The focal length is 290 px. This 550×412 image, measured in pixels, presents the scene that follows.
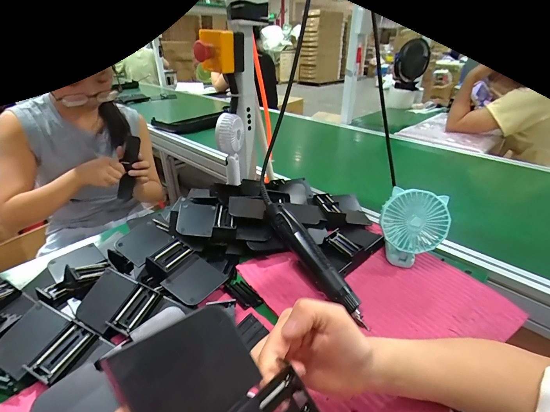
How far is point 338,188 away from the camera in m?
1.75

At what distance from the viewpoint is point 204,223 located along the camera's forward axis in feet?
1.62

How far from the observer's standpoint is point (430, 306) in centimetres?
41.6

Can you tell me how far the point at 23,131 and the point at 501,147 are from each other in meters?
1.62

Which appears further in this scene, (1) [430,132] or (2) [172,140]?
(1) [430,132]

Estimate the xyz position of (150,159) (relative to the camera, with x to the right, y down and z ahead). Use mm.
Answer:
(-402, -150, 932)

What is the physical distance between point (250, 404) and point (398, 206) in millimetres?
371

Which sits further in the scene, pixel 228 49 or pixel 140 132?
pixel 140 132

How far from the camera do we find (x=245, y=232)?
50.5 centimetres

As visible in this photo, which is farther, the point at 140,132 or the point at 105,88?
the point at 140,132

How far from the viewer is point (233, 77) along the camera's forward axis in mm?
647

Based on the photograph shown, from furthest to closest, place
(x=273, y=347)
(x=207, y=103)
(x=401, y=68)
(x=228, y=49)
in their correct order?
(x=207, y=103), (x=401, y=68), (x=228, y=49), (x=273, y=347)

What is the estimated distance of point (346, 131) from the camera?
1.33 m

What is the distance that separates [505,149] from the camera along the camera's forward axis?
121.2cm

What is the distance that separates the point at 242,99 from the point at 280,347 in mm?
585

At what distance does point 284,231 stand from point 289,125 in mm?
1291

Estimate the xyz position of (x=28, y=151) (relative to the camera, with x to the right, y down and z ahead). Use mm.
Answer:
(-604, -133, 708)

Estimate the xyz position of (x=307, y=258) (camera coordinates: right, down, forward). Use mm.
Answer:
(50, 80, 436)

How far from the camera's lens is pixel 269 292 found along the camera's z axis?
43.9 centimetres

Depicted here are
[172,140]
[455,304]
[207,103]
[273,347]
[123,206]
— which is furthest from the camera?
[207,103]

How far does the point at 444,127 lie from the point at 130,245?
51.35 inches

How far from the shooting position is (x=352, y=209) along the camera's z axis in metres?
0.67

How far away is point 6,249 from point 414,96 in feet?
6.71
